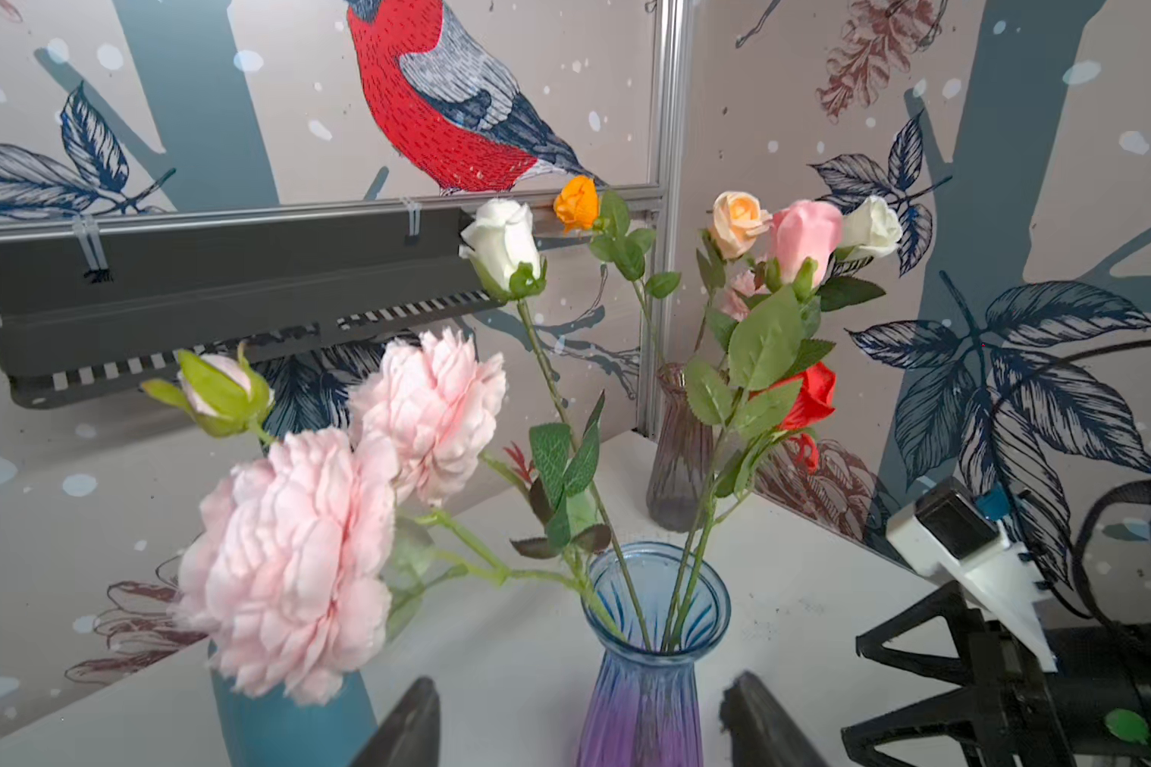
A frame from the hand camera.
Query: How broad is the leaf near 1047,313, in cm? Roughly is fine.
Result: Around 6 cm across.
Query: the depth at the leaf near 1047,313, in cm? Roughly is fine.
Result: The leaf near 1047,313 sits about 55 cm away.
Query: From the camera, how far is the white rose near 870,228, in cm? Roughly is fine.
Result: Looks like 47 cm.
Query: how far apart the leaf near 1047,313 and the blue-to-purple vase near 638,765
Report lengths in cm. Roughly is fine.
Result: Close to 59 cm.
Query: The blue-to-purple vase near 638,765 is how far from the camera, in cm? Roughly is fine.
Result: Roughly 36 cm.
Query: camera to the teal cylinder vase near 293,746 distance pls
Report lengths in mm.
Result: Roughly 321 mm.
